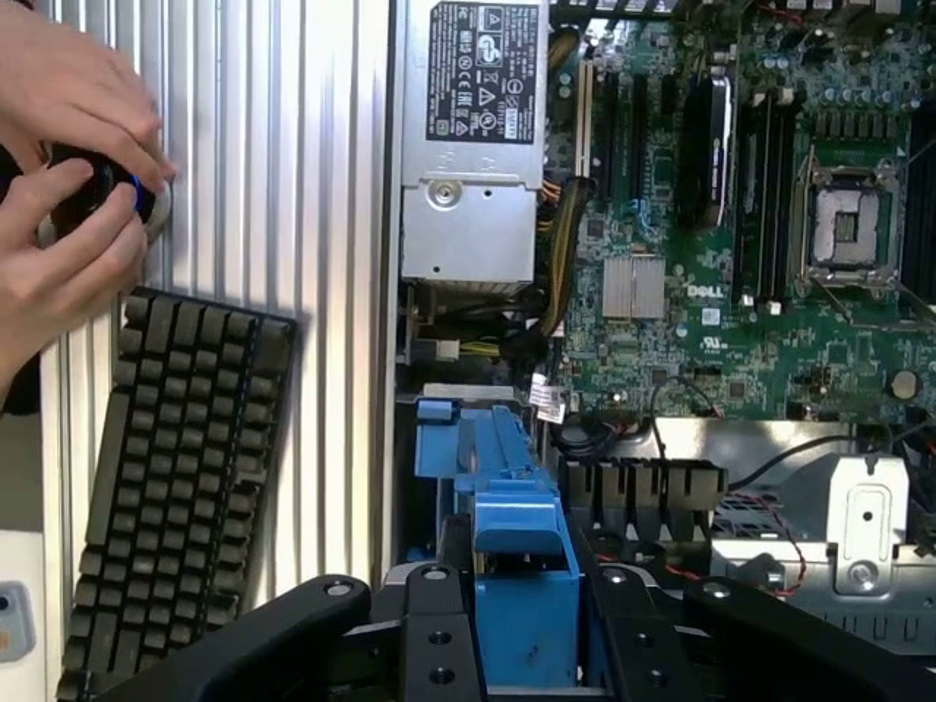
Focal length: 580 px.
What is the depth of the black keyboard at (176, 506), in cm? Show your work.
True size ≈ 12.1 cm
Edge pixels: (93, 492), (257, 521)
Size in the image = √((257 - 93)² + (521 - 492)²) = 167 px
Distance = focal length · true size / size in the image = 580 · 12.1 / 167 = 42.0 cm
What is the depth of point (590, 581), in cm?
11.0
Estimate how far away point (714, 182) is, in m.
0.347
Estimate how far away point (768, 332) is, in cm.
42.3
